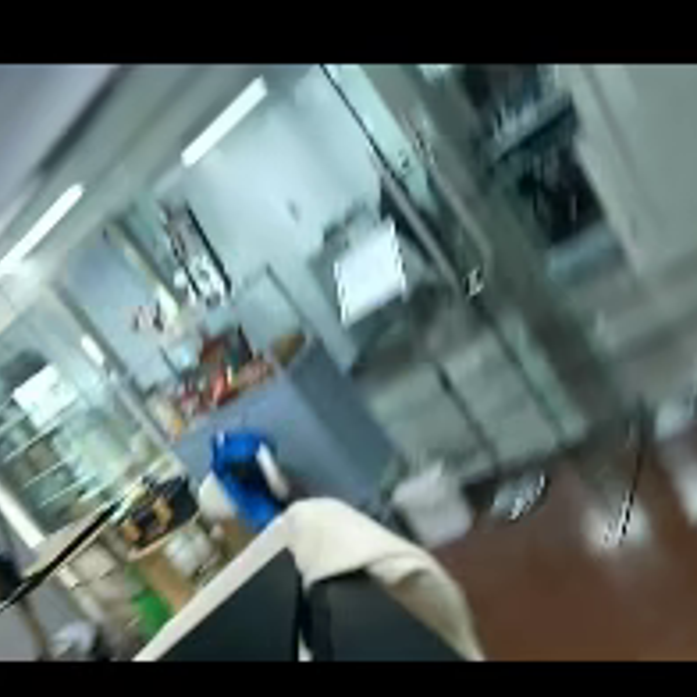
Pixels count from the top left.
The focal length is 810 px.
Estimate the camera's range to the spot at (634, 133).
Approximately 2.52m
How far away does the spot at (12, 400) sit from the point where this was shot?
Approximately 3.66m
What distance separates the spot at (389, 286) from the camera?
Approximately 2.95m
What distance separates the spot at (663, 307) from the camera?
Approximately 2.69m
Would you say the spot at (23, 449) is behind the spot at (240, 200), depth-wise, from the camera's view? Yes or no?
Yes
